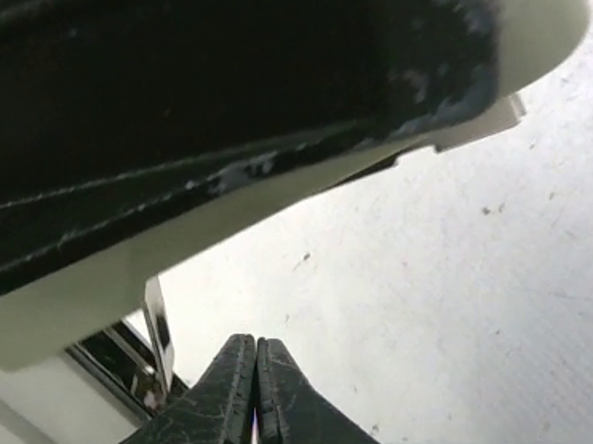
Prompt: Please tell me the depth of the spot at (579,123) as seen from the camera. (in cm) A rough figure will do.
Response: 23cm

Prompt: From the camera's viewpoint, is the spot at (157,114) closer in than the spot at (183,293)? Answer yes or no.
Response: yes

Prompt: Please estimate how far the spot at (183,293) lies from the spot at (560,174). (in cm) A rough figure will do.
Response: 24cm

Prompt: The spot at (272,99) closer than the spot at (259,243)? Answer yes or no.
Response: yes

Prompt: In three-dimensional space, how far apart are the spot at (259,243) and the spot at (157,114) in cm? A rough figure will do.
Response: 28cm

